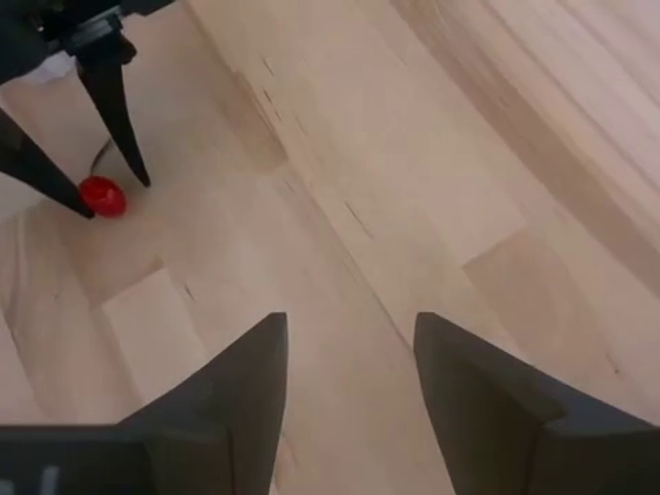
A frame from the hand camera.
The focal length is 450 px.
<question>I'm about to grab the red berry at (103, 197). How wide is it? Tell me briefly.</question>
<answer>Roughly 2.6 cm.</answer>
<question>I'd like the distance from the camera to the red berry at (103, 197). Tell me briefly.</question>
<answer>24.9 cm or so.</answer>
